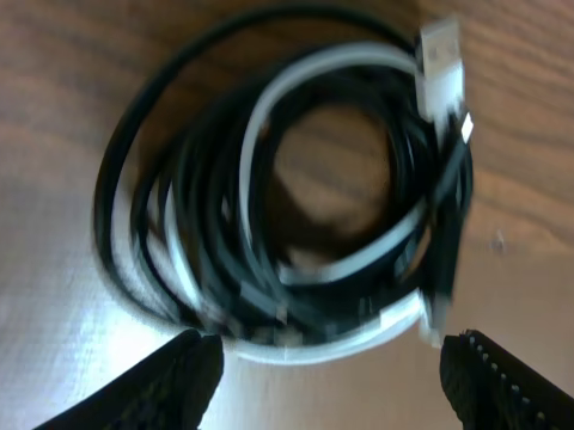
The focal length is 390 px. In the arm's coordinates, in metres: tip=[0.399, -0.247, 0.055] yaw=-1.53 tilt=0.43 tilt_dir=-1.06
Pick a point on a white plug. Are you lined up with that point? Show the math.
White plug: at (439, 54)
Going straight down, the gripper lands at: (287, 288)
Offset right in the image ≈ 0.041 m
Offset up in the image ≈ 0.073 m
Image right, in the arm's axes = (cos(yaw), sin(yaw)) = (cos(-1.53), sin(-1.53)) = (0.041, -0.999)
Image up, in the arm's axes = (-sin(yaw), cos(yaw)) = (0.999, 0.041)
Move = offset right * image right + offset up * image up = 0.041 * (0.041, -0.999) + 0.073 * (0.999, 0.041) = (0.075, -0.038) m
Target = tip + move = (0.399, -0.247) + (0.075, -0.038) = (0.474, -0.285) m
Length of the move = sqrt(0.075^2 + (-0.038)^2) = 0.084 m
Lined up (within 0.02 m)? 0.084 >= 0.02, so no
